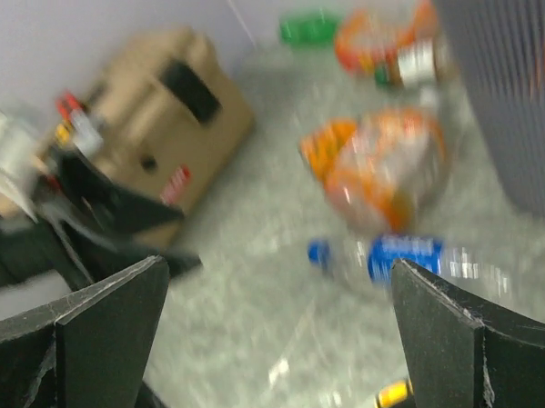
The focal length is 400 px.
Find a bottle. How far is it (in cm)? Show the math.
Position in the image: (422, 65)
Endpoints: (406, 48), (419, 84)
Span in the image = √((419 − 406)² + (84 − 48)²) = 38 px
Real span ≈ 5.6 cm
Distance from the camera = focal length × real span / span in the image = 400 × 5.6 / 38 = 58.9 cm
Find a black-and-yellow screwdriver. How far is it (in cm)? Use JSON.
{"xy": [396, 402], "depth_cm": 35.7}
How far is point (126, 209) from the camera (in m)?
0.38
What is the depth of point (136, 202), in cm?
38.4
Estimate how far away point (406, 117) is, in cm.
47.8
